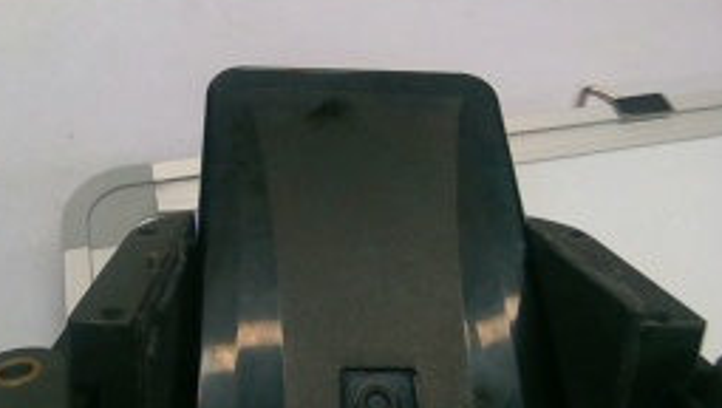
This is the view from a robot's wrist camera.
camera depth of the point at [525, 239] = 9.5 centimetres
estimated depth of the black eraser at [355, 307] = 8.2 centimetres
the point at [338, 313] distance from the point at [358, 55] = 16.2 centimetres
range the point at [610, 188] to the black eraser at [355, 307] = 13.7 centimetres
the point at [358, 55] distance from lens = 22.9 centimetres
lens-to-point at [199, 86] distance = 20.8 centimetres
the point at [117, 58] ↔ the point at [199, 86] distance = 3.2 centimetres
